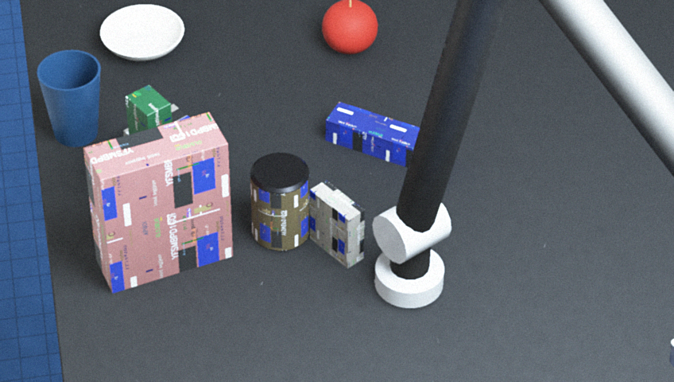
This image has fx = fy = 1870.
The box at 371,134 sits two hundred forty-eight centimetres from the camera.
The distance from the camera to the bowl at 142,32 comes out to two hundred sixty-nine centimetres.
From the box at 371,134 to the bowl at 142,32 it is forty-one centimetres.
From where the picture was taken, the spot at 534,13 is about two hundred seventy-three centimetres away.
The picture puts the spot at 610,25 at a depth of one hundred seventy-nine centimetres.
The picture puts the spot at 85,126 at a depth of two hundred forty-nine centimetres.
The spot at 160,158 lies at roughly two hundred twenty-two centimetres from the camera.
